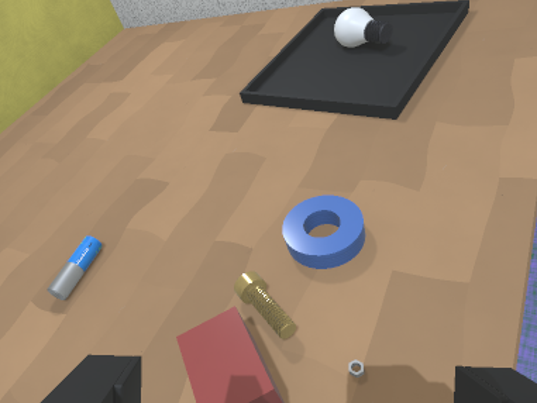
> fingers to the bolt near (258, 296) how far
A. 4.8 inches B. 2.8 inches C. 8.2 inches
C. 8.2 inches
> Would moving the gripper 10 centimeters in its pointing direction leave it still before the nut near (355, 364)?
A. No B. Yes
B. Yes
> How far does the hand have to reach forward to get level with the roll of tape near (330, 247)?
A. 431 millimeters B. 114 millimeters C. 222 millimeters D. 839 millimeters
C. 222 millimeters
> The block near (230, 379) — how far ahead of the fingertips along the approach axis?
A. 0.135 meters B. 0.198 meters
A. 0.135 meters
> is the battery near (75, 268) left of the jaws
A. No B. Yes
B. Yes
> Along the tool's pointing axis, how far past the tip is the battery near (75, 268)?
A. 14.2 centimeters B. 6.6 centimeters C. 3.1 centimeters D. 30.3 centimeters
D. 30.3 centimeters
